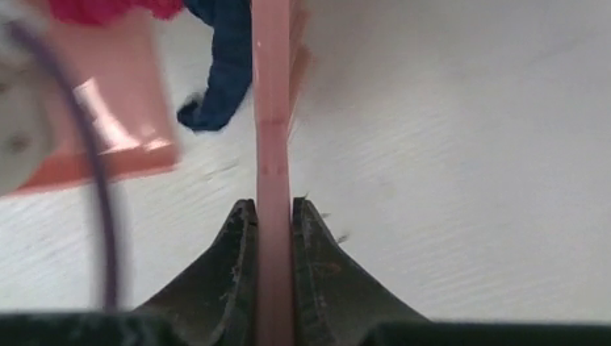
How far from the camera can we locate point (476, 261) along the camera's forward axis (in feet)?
0.931

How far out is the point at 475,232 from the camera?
277mm

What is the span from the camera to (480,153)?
0.261m

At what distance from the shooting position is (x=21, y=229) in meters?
0.307

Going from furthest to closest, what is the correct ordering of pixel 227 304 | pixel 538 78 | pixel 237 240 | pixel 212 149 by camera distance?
pixel 212 149 → pixel 538 78 → pixel 237 240 → pixel 227 304

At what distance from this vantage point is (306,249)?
0.107 m

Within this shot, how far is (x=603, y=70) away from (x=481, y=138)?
5.7 centimetres

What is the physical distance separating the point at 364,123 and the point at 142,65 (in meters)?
0.107

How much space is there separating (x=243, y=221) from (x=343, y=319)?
0.171 ft

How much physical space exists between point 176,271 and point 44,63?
0.153 meters

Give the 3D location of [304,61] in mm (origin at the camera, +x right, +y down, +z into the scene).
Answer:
(-1, -50, 250)

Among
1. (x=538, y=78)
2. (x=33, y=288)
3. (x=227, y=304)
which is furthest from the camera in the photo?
(x=33, y=288)

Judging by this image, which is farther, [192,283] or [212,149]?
[212,149]

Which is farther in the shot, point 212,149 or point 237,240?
point 212,149

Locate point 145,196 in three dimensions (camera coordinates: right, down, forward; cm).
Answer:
(-8.4, 1.2, 29.0)

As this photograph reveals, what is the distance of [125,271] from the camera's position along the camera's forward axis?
0.310 m

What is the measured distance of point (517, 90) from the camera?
24.7 cm

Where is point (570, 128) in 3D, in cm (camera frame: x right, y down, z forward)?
(11.6, -2.0, 25.2)

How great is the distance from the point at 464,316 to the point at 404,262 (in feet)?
0.145

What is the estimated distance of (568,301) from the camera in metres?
0.287

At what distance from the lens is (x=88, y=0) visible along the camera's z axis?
245 millimetres

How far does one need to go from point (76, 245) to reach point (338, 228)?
0.144 m

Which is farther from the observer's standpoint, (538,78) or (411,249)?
(411,249)
